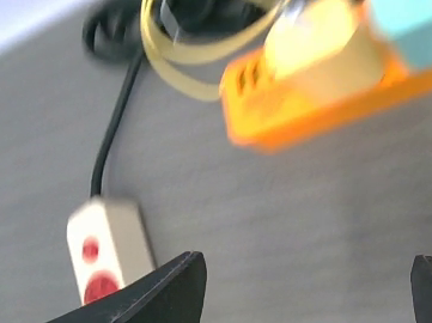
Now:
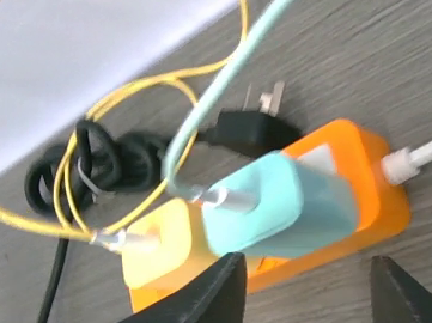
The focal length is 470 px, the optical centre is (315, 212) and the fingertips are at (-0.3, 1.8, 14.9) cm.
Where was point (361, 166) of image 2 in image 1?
out of view
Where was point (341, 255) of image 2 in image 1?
out of view
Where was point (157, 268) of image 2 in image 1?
[312, 53]
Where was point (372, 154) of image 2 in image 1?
out of view
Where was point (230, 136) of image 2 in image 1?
out of view
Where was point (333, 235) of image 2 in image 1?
out of view
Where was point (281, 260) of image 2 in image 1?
[406, 71]
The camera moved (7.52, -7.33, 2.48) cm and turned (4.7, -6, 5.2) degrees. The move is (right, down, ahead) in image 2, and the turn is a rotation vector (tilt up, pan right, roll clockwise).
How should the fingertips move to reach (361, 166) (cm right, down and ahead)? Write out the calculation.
Match in image 1: out of view, so can't triangulate
Depth by eye ~ 18.1 cm
Right of the camera = (x - centre x) * depth / focal length = (361 - 315) * 18.1 / 470 = 1.8 cm
Down from the camera = (y - centre y) * depth / focal length = (166 - 212) * 18.1 / 470 = -1.8 cm
Offset = (right, down, depth) - fingertips = (1.8, -1.8, 18.1) - (-0.3, 1.8, 14.9) = (2.1, -3.6, 3.2) cm
Would closing now pinch that exact spot? no
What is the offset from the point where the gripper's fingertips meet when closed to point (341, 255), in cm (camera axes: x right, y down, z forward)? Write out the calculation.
Match in image 1: out of view, so can't triangulate
Depth by eye ~ 21.5 cm
Right of the camera = (x - centre x) * depth / focal length = (341 - 315) * 21.5 / 470 = 1.2 cm
Down from the camera = (y - centre y) * depth / focal length = (255 - 212) * 21.5 / 470 = 2.0 cm
Offset = (right, down, depth) - fingertips = (1.2, 2.0, 21.5) - (-0.3, 1.8, 14.9) = (1.5, 0.2, 6.6) cm
Would closing now pinch that exact spot? no
